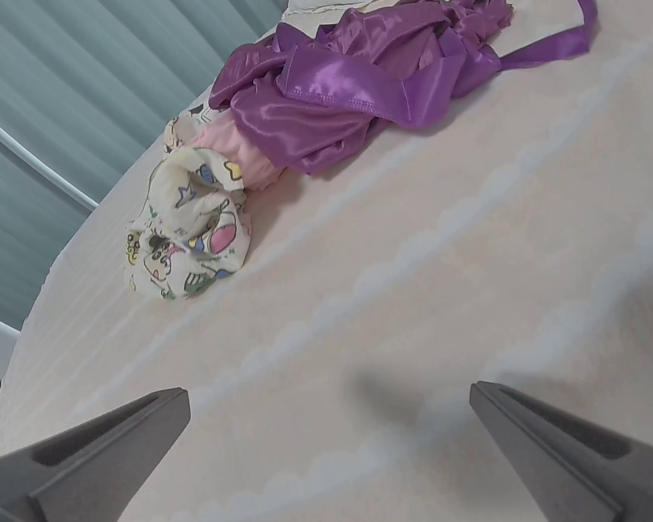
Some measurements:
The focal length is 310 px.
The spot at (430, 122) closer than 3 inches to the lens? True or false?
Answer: false
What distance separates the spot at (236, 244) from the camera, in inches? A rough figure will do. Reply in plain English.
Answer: The camera is 9 inches from the spot at (236, 244).
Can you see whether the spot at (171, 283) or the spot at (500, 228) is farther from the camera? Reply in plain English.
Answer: The spot at (171, 283) is farther.
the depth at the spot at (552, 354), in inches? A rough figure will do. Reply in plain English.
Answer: The spot at (552, 354) sits about 4 inches away.
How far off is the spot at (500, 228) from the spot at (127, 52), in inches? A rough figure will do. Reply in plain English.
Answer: The distance is about 64 inches.
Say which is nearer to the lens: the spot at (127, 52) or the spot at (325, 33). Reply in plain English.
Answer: The spot at (325, 33).
